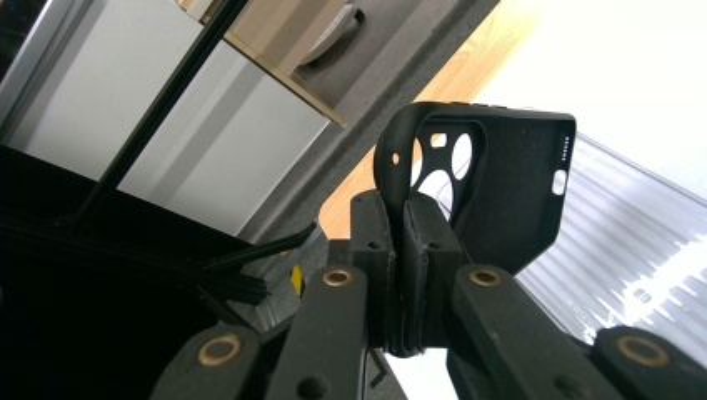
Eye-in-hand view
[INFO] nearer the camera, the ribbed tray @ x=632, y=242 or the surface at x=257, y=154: the ribbed tray @ x=632, y=242
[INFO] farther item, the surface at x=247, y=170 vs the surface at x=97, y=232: the surface at x=247, y=170
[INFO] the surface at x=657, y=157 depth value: 26.5 cm
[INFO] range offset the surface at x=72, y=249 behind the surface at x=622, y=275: 73.4 cm
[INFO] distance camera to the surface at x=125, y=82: 109.8 cm
